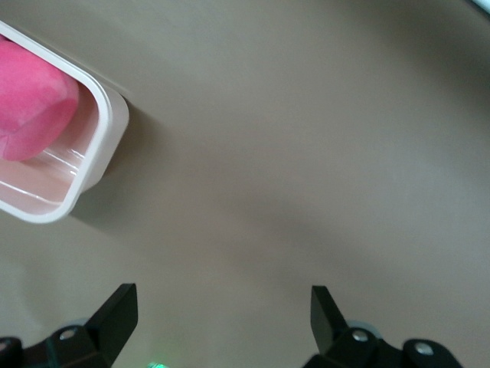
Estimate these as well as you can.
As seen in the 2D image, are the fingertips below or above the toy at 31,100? below
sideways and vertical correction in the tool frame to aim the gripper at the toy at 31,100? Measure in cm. left by 30.3cm and up by 15.1cm
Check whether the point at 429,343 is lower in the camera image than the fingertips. yes
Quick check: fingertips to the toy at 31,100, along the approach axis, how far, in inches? 11.4in
